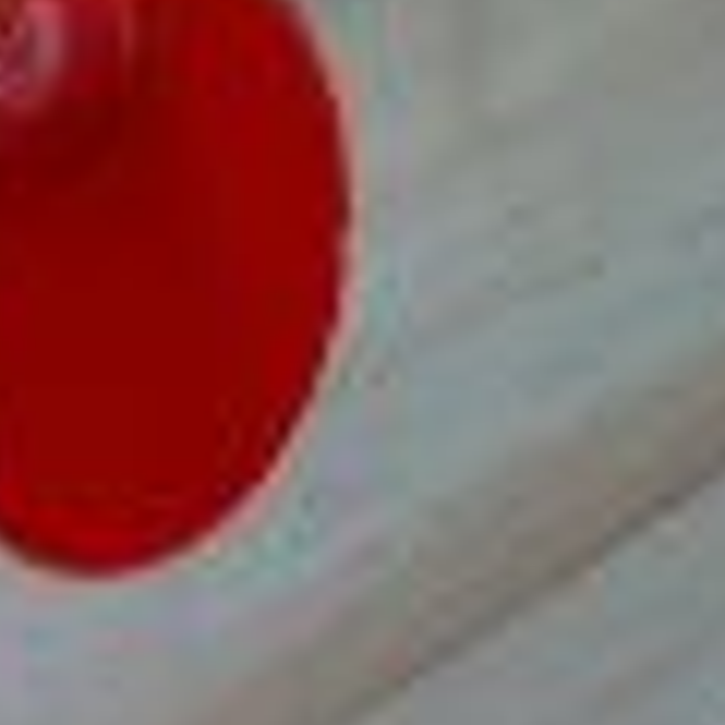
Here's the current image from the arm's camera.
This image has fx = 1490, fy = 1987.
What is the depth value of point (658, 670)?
44.7 centimeters

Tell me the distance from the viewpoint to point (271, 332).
27.2 centimeters

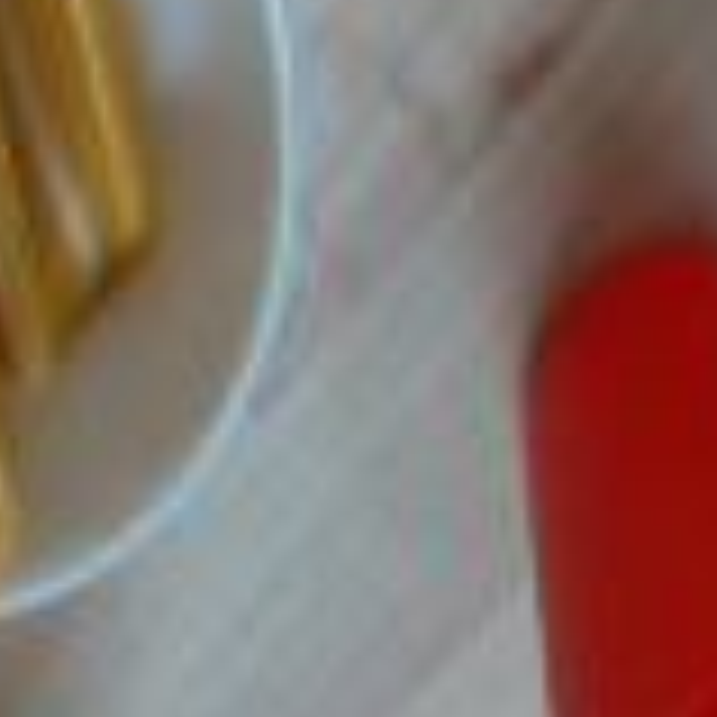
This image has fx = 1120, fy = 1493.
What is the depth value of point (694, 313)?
19.6 centimeters

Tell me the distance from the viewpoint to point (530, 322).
21.9 centimeters

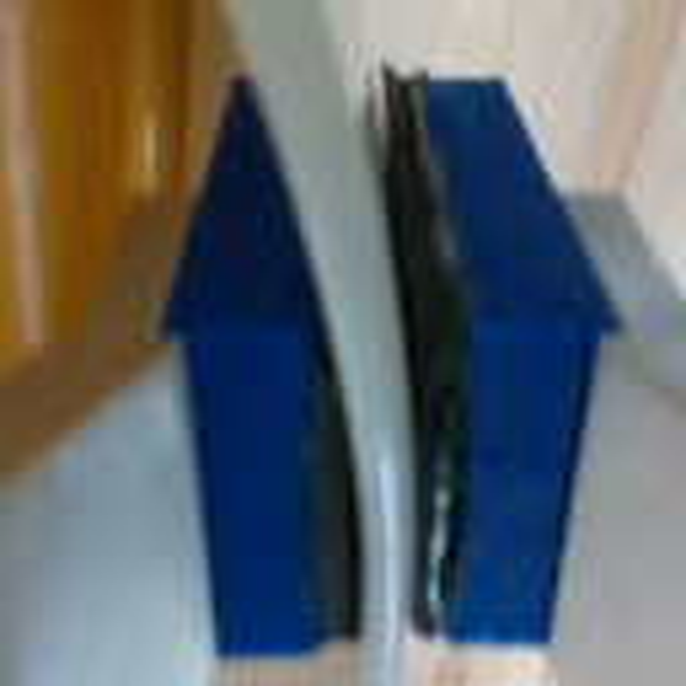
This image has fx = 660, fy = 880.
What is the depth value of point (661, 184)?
40.8 centimeters

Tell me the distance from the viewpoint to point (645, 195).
41.1 centimeters

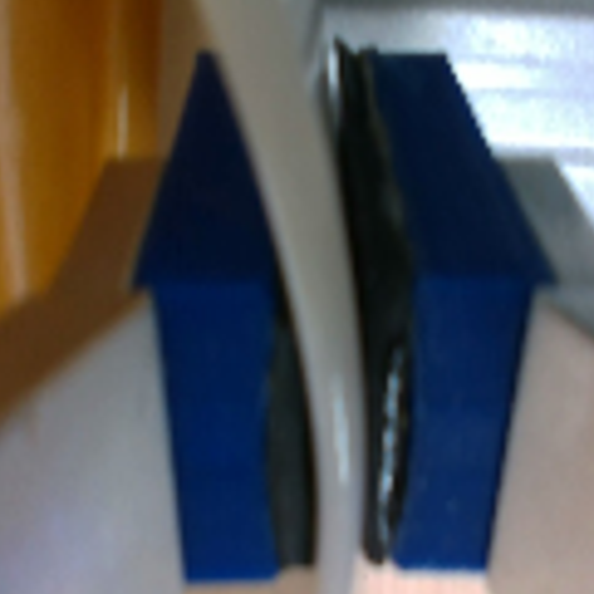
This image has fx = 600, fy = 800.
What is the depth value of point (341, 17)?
20.3 centimeters

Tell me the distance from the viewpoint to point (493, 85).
21.0 centimeters

